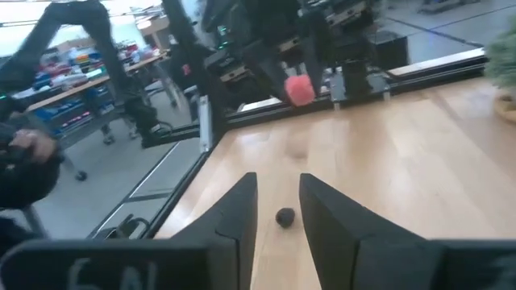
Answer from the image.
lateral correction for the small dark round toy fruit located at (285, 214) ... Right
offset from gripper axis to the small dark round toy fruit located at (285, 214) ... 2.6 centimetres right; 14.6 centimetres down
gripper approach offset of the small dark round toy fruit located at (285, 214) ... 18.2 centimetres
